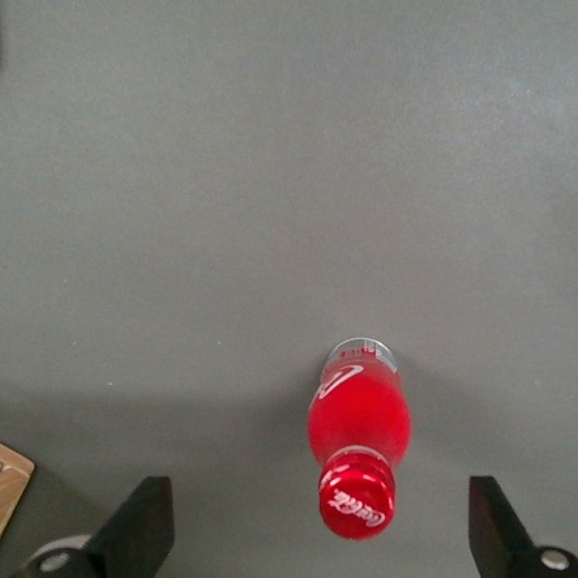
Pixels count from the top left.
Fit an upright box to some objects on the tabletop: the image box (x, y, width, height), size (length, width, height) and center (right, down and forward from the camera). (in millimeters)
red soda bottle: [308, 338, 103, 201], [46, 42, 186], [37, 59, 259] mm

